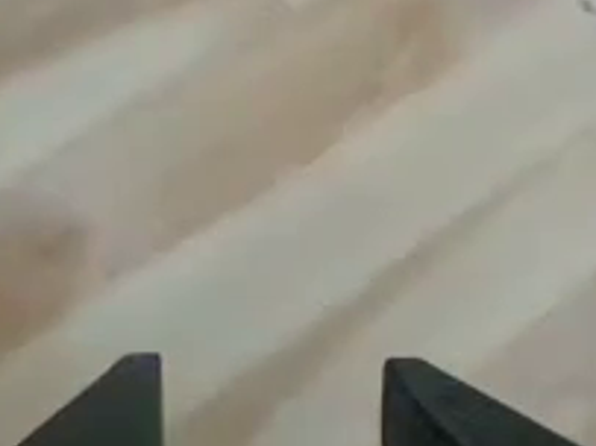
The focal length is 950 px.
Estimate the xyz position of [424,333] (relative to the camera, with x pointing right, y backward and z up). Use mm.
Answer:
(40, -318, -36)

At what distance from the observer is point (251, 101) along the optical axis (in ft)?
0.953

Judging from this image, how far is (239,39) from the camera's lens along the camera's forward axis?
0.289 metres

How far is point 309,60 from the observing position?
0.981 feet

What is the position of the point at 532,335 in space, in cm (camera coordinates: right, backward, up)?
(7.9, -33.7, -3.9)

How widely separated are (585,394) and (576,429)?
1.3cm

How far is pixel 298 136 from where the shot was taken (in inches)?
11.72

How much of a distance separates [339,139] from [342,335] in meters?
0.062

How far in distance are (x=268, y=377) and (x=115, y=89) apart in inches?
3.89

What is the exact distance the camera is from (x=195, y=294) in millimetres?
283

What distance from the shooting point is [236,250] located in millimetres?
289

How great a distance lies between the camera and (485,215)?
0.328 metres

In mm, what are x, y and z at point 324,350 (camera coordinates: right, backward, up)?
(7, -302, -40)

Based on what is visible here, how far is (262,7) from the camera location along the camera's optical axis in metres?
0.292

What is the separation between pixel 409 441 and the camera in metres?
0.097
